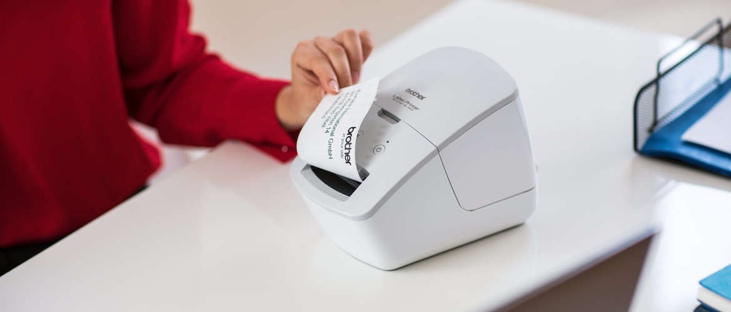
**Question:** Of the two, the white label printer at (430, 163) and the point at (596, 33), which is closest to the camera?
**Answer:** I'd say the white label printer at (430, 163).

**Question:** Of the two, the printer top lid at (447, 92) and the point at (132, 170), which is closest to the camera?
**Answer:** I'd say the printer top lid at (447, 92).

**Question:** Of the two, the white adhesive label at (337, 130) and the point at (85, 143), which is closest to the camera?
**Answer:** I'd say the white adhesive label at (337, 130).

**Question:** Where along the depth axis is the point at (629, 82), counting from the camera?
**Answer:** Roughly 109.8 centimeters.

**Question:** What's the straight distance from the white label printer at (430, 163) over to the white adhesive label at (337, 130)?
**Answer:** My estimate is 8.6 centimeters.

